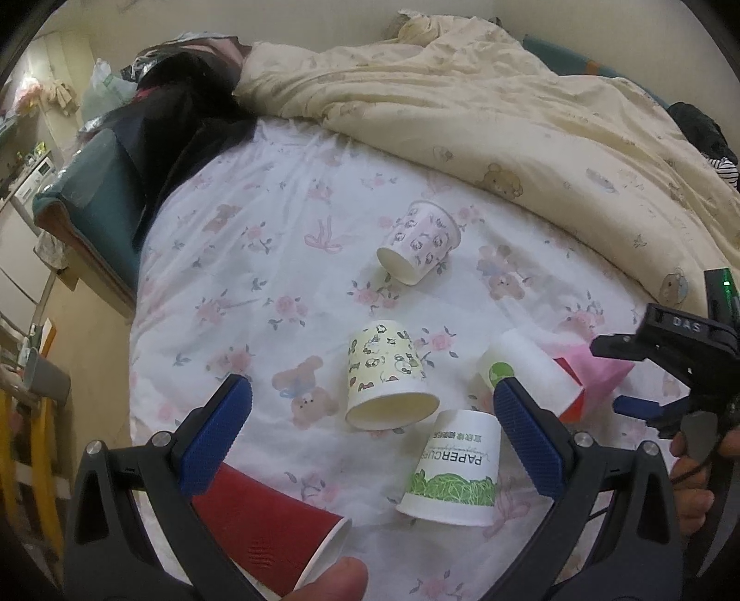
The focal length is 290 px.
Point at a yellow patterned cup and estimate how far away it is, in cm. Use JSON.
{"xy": [386, 377], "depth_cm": 18.3}
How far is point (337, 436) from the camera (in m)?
0.217
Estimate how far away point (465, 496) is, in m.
0.137
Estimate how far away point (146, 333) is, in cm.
25.6
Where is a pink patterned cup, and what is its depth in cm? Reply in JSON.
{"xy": [423, 241], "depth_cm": 26.7}
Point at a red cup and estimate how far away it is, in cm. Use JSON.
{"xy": [273, 527], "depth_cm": 12.3}
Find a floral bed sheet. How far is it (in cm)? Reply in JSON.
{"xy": [287, 194], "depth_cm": 38.2}
